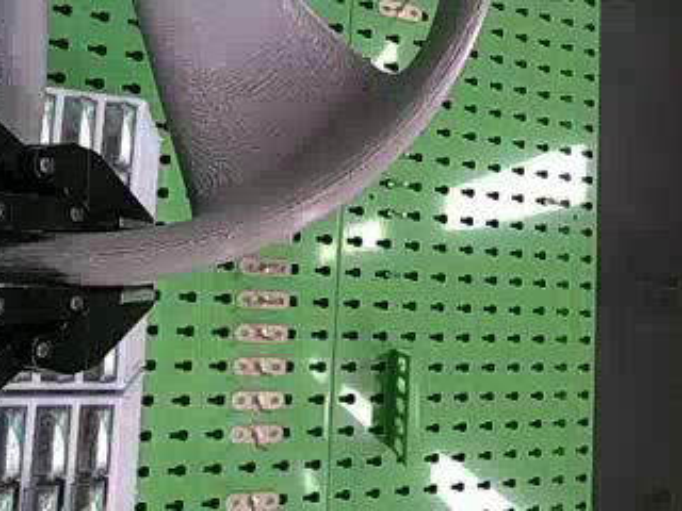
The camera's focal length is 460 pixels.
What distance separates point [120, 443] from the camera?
Roughly 502 mm from the viewpoint.

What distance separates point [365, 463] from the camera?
Roughly 712 mm from the viewpoint.

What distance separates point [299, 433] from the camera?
Roughly 688 mm from the viewpoint.

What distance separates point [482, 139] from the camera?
Roughly 796 mm from the viewpoint.

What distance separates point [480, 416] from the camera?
Roughly 765 mm from the viewpoint.

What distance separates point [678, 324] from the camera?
Roughly 965 mm from the viewpoint.

